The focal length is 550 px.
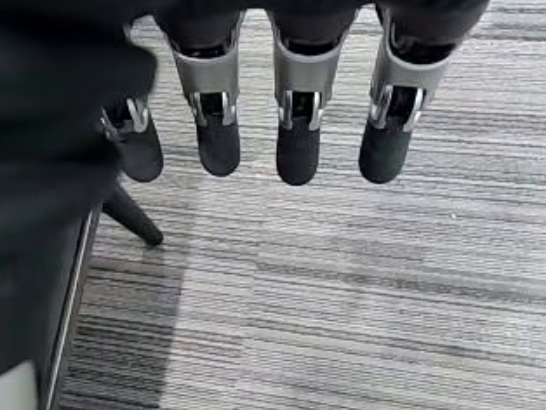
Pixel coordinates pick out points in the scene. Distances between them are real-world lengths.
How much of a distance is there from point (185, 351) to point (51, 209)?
0.575 meters

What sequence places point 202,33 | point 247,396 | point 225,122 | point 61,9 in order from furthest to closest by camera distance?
point 247,396 → point 225,122 → point 202,33 → point 61,9

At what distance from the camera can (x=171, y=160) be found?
0.693 m

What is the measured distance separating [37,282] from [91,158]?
0.016 meters

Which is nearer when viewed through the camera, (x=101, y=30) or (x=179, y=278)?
(x=101, y=30)

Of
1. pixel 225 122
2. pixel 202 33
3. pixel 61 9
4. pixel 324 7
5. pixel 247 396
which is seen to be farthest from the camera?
pixel 247 396

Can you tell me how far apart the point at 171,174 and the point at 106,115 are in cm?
54.9

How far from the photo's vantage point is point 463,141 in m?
0.649

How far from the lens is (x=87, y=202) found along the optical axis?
0.218 feet

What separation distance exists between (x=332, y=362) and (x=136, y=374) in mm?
225

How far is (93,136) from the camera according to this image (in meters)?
0.065

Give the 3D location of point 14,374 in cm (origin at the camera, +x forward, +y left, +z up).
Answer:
(6.1, 3.0, -2.0)

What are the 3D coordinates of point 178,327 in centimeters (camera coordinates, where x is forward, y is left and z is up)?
(61.6, 11.0, -14.2)

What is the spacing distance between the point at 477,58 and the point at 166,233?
417 millimetres

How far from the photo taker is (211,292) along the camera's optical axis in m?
0.625

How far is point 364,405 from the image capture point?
21.91 inches

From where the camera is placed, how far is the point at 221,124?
0.604 ft

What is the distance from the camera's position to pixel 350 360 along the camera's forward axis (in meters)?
0.576

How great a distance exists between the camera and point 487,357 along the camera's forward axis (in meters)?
0.559

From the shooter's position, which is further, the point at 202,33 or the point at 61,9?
the point at 202,33

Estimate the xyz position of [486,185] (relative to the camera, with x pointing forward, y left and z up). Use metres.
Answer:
(0.628, -0.234, 0.019)

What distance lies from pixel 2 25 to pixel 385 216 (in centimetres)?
59.9
